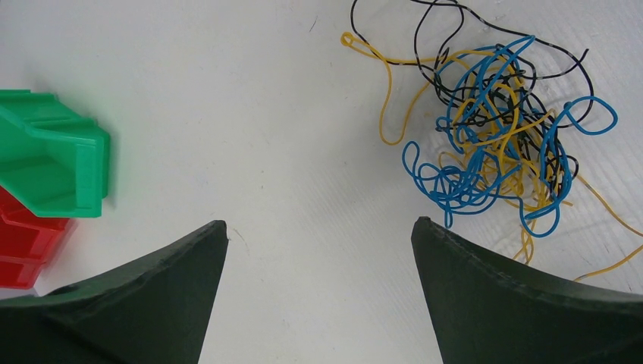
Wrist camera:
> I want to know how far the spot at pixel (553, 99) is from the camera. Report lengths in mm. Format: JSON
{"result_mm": 212}
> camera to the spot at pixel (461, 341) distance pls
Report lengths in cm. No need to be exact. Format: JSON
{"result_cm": 10}
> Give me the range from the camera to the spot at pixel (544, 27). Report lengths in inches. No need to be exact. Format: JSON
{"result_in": 8}
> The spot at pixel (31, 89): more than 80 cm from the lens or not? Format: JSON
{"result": false}
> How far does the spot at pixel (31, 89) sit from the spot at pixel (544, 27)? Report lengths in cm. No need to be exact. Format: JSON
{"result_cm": 66}
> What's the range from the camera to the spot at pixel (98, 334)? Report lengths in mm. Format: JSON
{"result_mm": 64}
